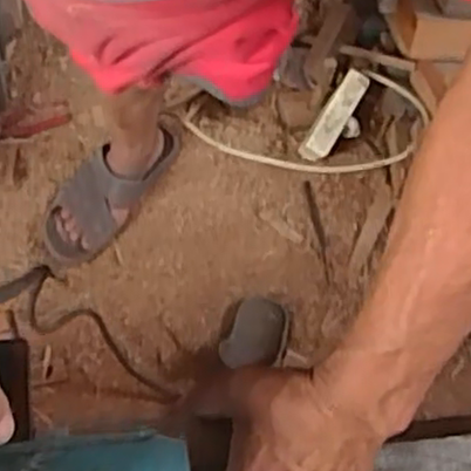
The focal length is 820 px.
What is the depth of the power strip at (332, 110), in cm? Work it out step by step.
Edge pixels: (361, 73), (306, 160)
Actual size ≈ 17.1 cm
Size in the image = √((361 - 306)² + (160 - 73)²) = 103 px
Distance = focal length · actual size / size in the image = 820 · 17.1 / 103 = 136.1 cm
